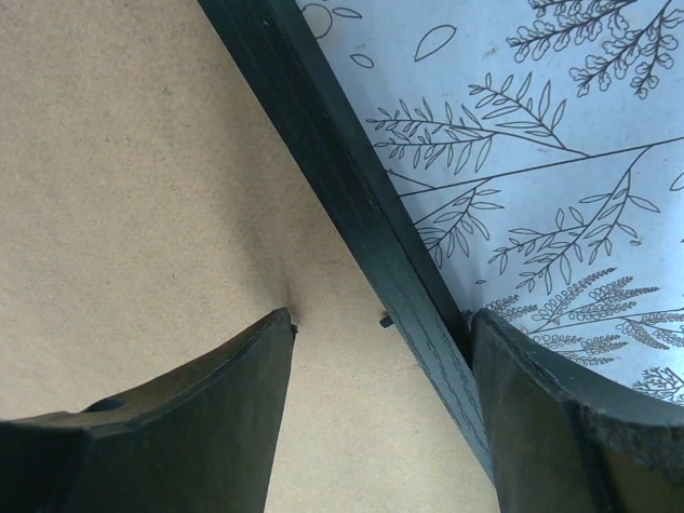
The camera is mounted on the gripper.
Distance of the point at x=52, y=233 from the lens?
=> About 16.8 centimetres.
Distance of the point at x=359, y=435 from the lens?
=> About 18.3 centimetres.
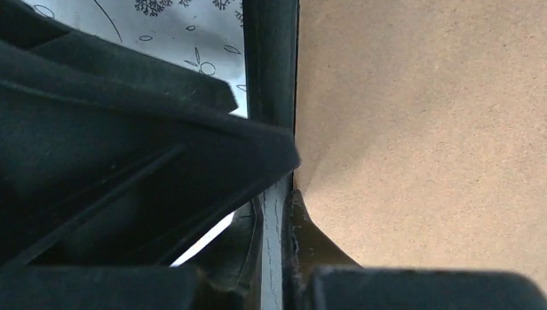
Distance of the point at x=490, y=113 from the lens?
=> About 17.5 centimetres.
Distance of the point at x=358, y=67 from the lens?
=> About 16.7 centimetres.
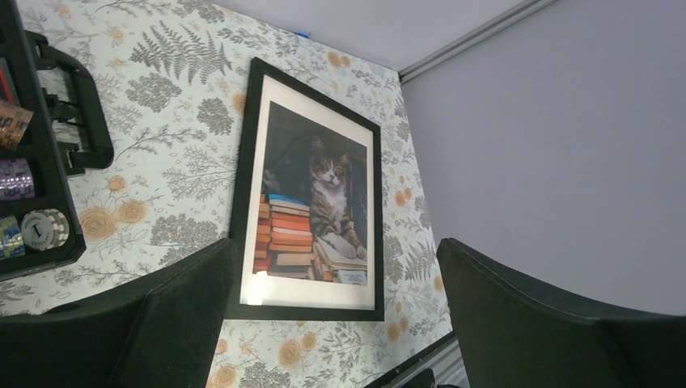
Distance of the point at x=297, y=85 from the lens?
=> About 68.1 centimetres.
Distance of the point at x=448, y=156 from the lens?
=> About 93.9 centimetres.
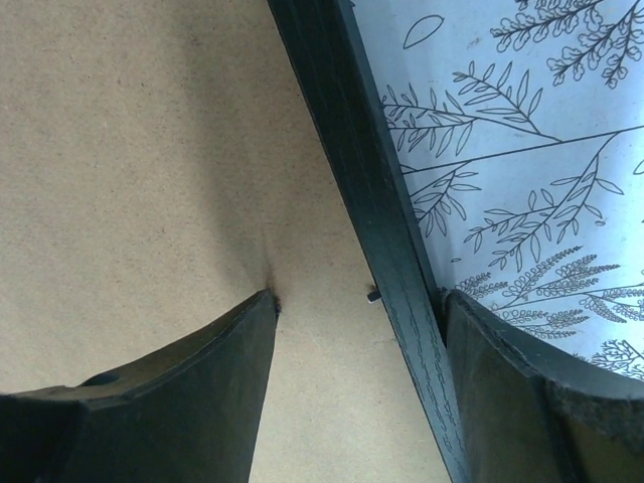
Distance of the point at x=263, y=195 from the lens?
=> About 13.9 centimetres.
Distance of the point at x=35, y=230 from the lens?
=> About 17.2 centimetres.
